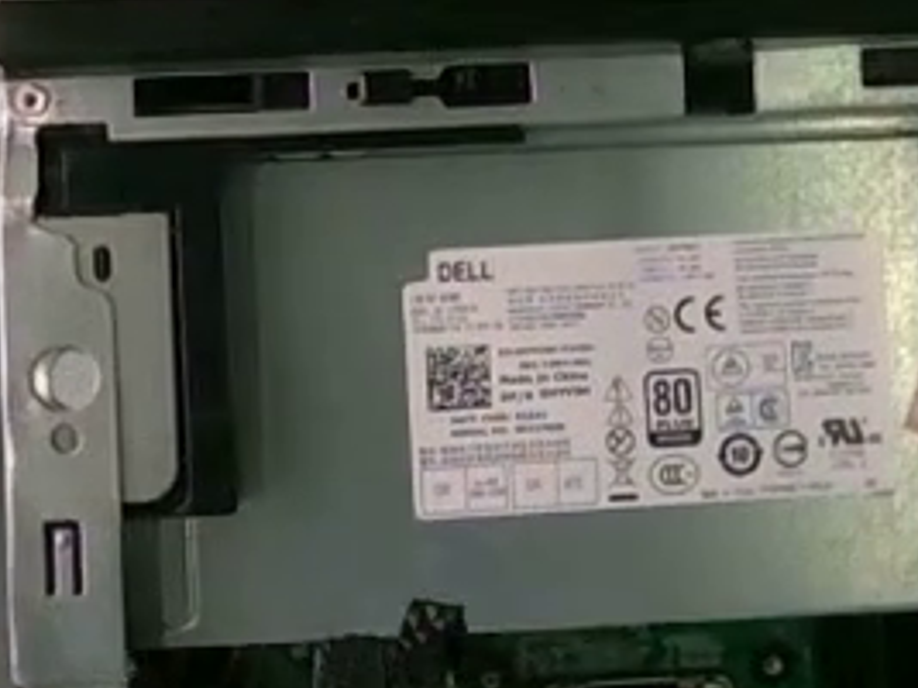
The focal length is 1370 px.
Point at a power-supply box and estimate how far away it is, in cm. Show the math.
Pixel: (579, 390)
Edge pixels: (541, 147), (563, 625)
Span in pixels = sqrt((563 - 541)^2 + (625 - 147)^2) = 479 px
Actual span: about 7.6 cm
Distance = focal length * actual span / span in pixels = 1370 * 7.6 / 479 = 21.7 cm
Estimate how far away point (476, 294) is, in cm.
21.5
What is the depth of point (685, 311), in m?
0.22
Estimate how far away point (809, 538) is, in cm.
21.6
